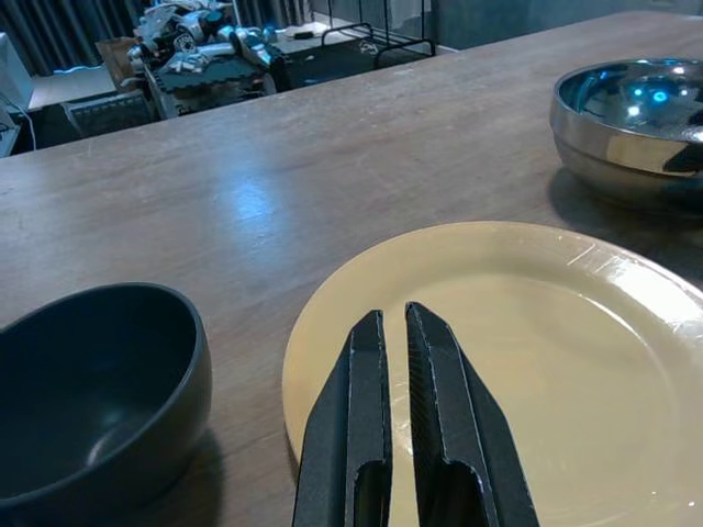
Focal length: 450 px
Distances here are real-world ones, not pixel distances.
Q1. Estimate the distance that separates point (568, 198) and point (377, 80).
A1. 14.5 inches

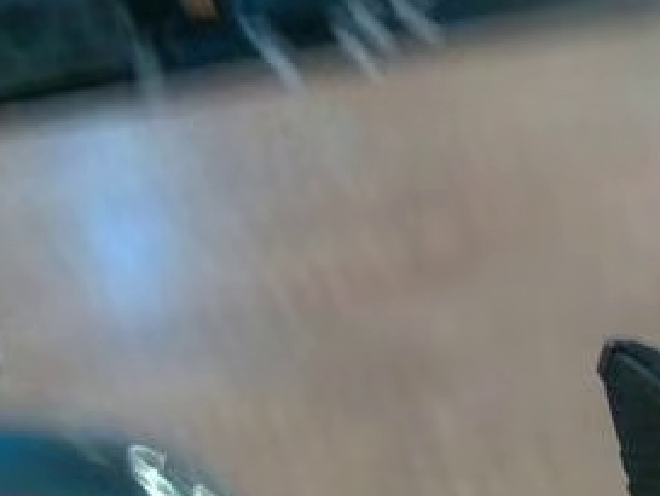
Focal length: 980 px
Q2. Estimate the distance that separates point (172, 398) and point (453, 262).
A2. 5.5 inches

